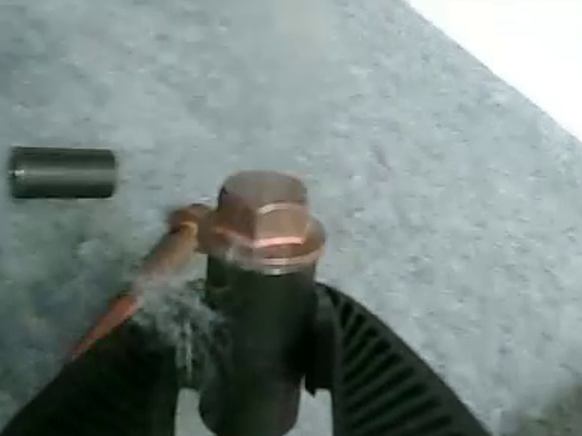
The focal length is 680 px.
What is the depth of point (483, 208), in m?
0.34
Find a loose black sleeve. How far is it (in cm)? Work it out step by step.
Location: (63, 175)
Edges: (63, 148), (63, 199)
Size in pixels = 199 − 148 = 51 px
Real size ≈ 1.7 cm
Distance = focal length × real size ÷ size in pixels = 680 × 1.7 ÷ 51 = 22.7 cm
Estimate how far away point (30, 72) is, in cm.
26.4
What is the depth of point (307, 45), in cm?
36.8
